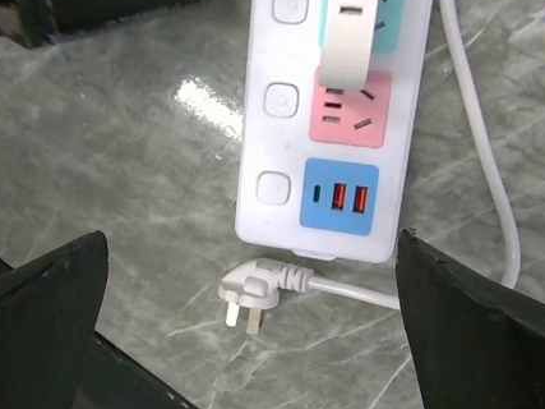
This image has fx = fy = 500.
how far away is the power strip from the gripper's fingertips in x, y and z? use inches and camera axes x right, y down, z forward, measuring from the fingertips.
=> (0.6, -1.5, 3.4)
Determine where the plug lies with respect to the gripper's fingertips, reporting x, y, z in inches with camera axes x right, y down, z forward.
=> (1.4, -3.0, 0.5)
